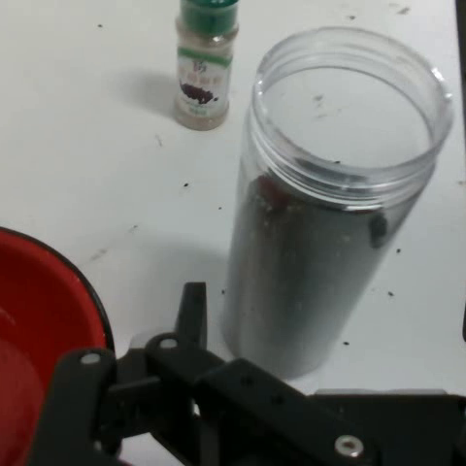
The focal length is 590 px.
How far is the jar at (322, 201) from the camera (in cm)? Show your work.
Physical size ≈ 5.9 cm
Opposite edges: (240, 169), (395, 231)
Apparent size = √((395 − 240)² + (231 − 169)²) = 167 px
Distance from the camera = focal length × physical size ÷ apparent size = 590 × 5.9 ÷ 167 = 20.8 cm
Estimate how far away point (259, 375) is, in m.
0.115
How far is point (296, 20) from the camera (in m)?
0.475
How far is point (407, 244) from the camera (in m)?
0.368
